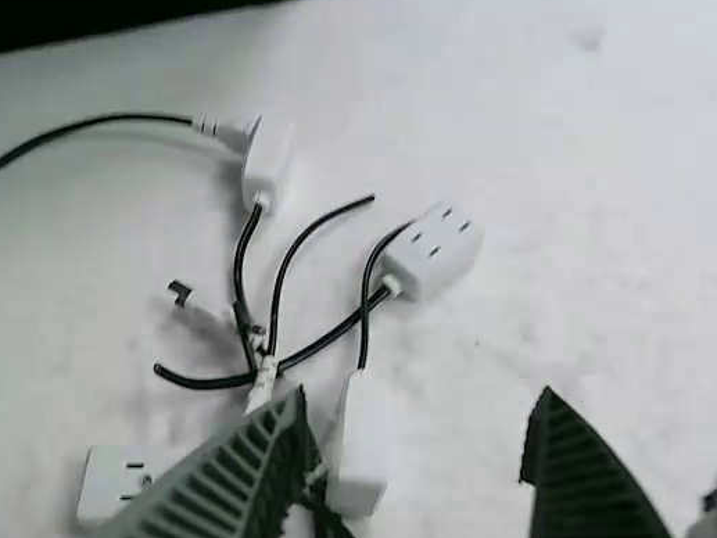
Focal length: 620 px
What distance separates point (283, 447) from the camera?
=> 0.107 m.
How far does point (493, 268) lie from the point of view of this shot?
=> 0.327 m.
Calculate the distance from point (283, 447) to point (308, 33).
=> 0.389 m.
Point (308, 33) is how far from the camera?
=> 0.443 m.
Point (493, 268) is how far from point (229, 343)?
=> 0.139 m.
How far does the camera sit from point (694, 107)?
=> 0.405 m.
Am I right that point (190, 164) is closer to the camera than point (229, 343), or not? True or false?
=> False.
